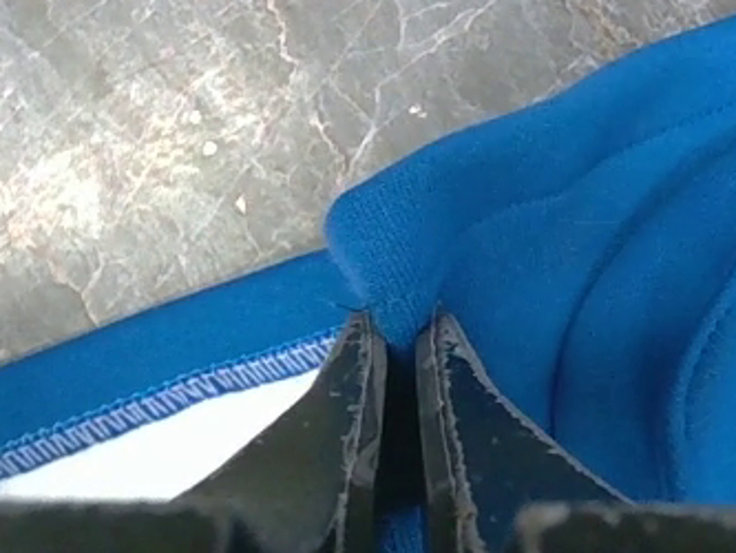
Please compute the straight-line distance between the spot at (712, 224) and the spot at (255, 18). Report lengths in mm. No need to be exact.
104 millimetres
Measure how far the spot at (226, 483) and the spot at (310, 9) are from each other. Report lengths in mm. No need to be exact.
141 millimetres
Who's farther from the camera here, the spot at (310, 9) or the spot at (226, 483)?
The spot at (310, 9)
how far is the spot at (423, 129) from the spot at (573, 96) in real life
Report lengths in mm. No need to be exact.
36 millimetres
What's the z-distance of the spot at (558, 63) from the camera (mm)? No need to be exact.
201 millimetres
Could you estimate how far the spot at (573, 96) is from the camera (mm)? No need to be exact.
179 millimetres
